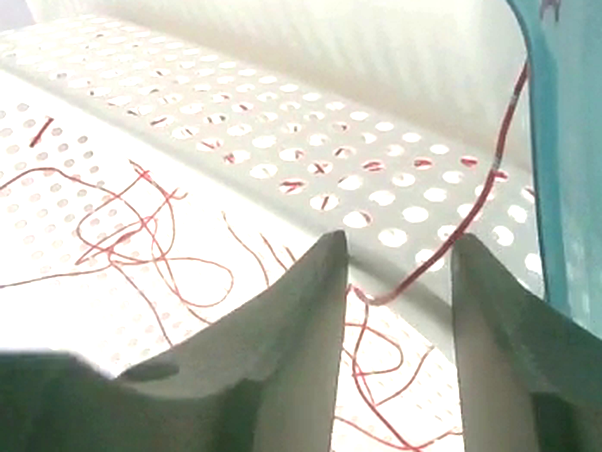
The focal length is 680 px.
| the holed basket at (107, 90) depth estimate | 236 mm |
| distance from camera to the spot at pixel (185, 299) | 465 mm |
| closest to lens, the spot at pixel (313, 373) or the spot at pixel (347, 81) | the spot at pixel (313, 373) |
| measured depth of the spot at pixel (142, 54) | 269 mm |
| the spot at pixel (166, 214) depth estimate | 414 mm |
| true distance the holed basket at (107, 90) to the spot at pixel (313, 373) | 173 mm |
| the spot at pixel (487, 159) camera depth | 189 mm |
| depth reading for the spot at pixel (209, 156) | 194 mm |
